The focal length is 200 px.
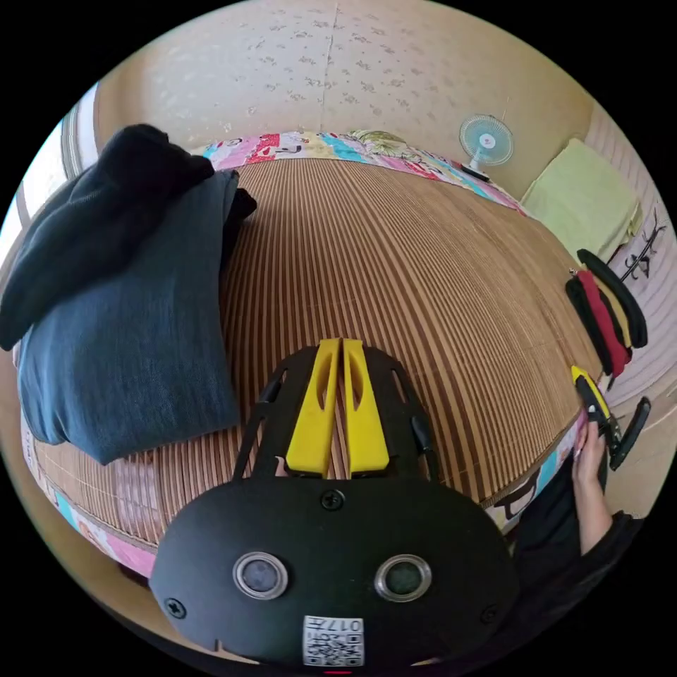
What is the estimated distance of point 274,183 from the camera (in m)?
0.359

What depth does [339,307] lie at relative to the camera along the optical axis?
0.705 feet

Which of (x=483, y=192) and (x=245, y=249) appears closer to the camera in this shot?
(x=245, y=249)

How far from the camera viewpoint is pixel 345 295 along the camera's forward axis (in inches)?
8.81

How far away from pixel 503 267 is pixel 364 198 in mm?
336

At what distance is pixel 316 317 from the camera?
0.675ft

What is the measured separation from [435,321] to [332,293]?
0.412ft

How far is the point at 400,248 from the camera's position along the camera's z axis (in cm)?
28.1

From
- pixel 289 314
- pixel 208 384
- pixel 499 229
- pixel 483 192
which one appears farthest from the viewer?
pixel 483 192

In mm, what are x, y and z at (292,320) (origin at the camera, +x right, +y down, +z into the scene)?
(-52, -26, 197)

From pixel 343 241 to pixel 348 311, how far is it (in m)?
0.130

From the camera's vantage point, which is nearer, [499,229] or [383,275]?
[383,275]

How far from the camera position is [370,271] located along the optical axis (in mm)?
244

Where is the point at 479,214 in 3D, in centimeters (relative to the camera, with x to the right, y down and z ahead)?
(43.8, -42.4, 46.6)

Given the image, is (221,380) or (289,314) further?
(289,314)

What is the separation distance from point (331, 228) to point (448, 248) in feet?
0.692

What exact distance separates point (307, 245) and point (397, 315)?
160 millimetres

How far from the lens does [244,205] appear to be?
24.3 centimetres

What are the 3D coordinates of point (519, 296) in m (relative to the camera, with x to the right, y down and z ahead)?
(0.343, -0.096, 0.289)

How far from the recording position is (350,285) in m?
0.232

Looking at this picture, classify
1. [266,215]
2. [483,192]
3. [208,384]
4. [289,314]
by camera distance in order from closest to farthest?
[208,384], [289,314], [266,215], [483,192]

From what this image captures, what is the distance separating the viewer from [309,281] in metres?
0.227

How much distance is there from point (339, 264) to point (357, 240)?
0.063 meters
